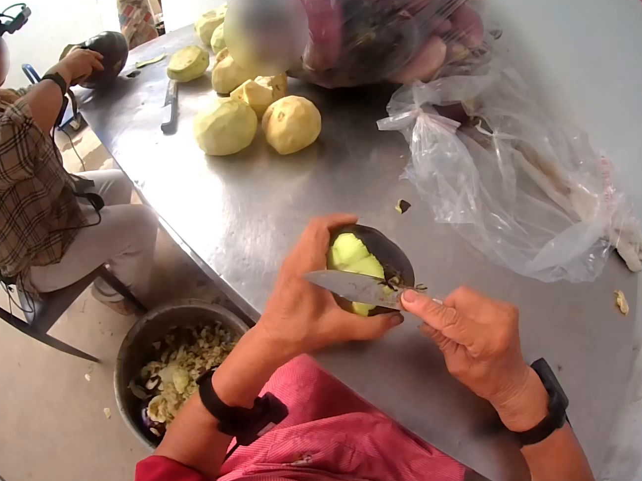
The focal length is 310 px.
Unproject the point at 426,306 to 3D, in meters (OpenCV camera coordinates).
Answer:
(0.082, 0.051, 0.225)

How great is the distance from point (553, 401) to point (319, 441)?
33.5 centimetres

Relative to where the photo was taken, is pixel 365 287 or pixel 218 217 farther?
pixel 218 217

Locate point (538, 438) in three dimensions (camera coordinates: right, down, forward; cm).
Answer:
(20.3, 18.6, 18.6)

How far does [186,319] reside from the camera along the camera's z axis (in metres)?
1.00

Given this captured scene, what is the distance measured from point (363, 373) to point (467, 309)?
13.0 cm

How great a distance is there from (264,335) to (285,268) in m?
0.06

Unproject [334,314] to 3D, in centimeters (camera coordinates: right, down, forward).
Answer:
(1.1, 6.1, 24.6)

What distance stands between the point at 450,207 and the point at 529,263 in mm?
133

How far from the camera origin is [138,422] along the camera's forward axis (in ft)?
2.51

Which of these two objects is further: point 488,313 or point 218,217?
point 218,217

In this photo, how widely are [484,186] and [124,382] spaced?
3.853 ft

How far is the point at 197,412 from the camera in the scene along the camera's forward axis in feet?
0.80

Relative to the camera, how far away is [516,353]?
21.0cm

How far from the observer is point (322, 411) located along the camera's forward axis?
17.15 inches

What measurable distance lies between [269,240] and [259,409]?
19.4 cm

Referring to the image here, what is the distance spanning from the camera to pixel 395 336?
35.3 centimetres

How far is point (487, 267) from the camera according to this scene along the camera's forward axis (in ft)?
1.17

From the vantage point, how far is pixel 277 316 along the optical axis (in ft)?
0.84

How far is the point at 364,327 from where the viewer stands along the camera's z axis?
241 mm
